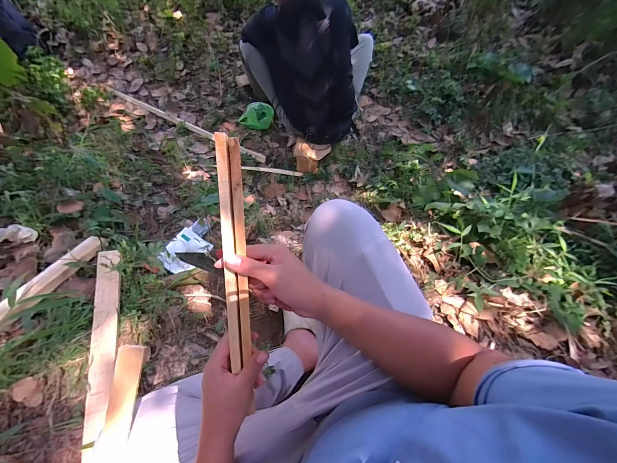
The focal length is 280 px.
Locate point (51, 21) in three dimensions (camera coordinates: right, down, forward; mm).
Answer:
(-1763, -1438, 1943)

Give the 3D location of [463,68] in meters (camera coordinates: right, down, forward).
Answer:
(1.143, -1.202, 2.096)

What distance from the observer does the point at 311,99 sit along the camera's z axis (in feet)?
4.509

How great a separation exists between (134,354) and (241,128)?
154.8 cm

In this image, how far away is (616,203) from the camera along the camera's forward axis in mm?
1279

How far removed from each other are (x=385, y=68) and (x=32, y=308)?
223.4 centimetres

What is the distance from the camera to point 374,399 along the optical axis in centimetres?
42.8

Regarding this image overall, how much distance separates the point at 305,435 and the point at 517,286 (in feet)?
3.097

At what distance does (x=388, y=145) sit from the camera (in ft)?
5.872

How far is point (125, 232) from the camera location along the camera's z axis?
1062mm

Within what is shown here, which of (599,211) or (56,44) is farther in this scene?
(56,44)

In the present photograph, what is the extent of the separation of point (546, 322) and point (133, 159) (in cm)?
190.9

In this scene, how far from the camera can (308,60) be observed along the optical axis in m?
1.261

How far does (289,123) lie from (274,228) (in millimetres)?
663

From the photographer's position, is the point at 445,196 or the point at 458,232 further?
the point at 445,196

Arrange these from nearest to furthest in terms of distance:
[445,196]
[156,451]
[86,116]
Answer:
[156,451] < [445,196] < [86,116]

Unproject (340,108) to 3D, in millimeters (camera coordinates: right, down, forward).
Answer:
(166, -628, 1446)

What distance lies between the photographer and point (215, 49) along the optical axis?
6.707ft

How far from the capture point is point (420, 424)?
294 millimetres

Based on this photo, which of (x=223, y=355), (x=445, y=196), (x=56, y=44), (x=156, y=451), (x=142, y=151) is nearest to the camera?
(x=223, y=355)

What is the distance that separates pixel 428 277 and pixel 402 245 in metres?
0.159

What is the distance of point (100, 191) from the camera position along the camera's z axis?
1.140 meters

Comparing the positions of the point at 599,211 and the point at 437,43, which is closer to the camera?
the point at 599,211
